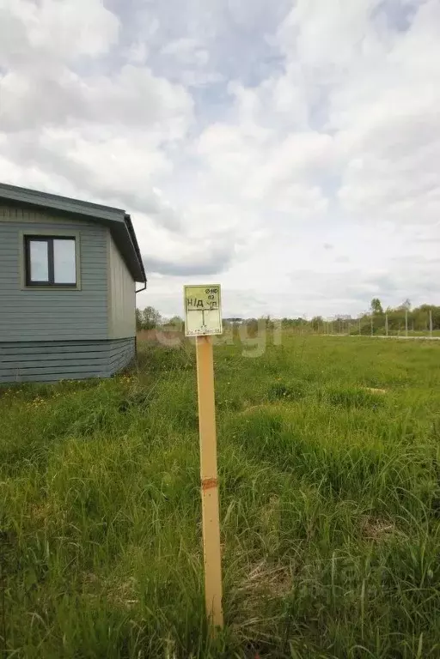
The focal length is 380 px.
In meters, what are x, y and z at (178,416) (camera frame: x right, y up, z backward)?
(-0.49, -1.02, -4.41)

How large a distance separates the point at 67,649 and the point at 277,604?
90cm

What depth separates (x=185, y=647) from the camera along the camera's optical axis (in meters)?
1.49

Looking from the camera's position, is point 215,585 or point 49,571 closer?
point 215,585

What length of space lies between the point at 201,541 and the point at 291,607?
0.66m

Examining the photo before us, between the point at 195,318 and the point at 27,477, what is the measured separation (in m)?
2.33

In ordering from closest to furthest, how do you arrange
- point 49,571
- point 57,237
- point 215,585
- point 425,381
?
1. point 215,585
2. point 49,571
3. point 425,381
4. point 57,237

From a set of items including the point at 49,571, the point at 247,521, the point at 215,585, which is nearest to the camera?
the point at 215,585

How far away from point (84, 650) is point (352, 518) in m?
1.66

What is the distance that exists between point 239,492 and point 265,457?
0.66 meters

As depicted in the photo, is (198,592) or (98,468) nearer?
(198,592)

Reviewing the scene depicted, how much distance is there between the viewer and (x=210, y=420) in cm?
158

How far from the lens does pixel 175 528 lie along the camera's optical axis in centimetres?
225

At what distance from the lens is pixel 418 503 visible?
2.50m

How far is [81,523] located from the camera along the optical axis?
2408 mm

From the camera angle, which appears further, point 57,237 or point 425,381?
point 57,237

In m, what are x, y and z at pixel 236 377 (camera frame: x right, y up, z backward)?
(0.33, -0.97, -7.48)

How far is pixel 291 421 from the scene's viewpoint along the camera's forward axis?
12.3 ft

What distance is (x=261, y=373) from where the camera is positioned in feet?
26.1

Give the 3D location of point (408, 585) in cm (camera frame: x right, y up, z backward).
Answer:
(91, -123, -180)

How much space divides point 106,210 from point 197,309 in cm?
747

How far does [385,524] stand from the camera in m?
2.38

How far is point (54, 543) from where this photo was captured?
2230 mm
